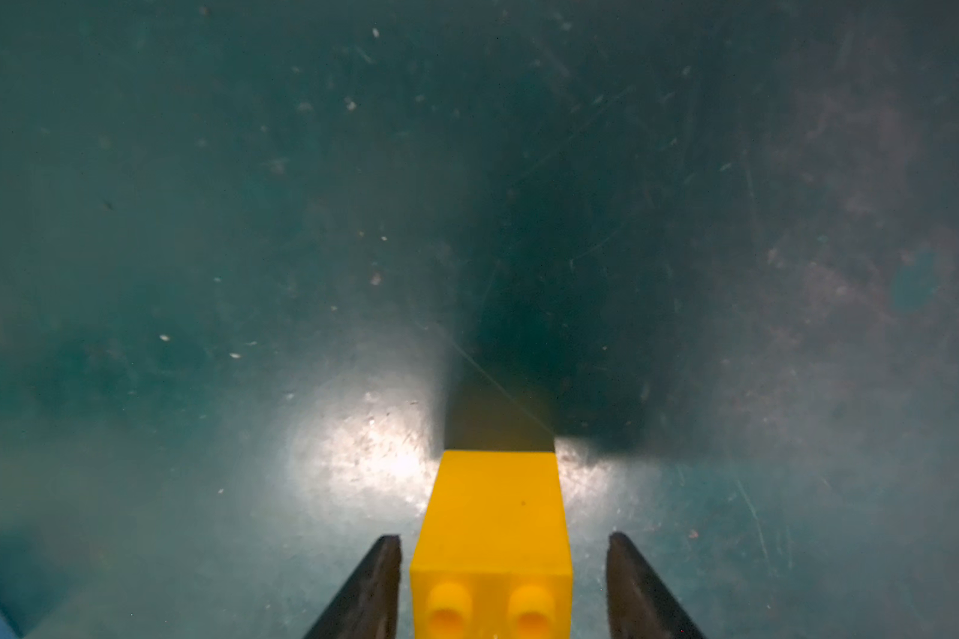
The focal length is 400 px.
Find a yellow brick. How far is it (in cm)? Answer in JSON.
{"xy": [496, 508], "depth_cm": 9.1}
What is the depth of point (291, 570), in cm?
13.0
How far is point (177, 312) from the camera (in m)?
0.11
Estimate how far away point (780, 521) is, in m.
0.12
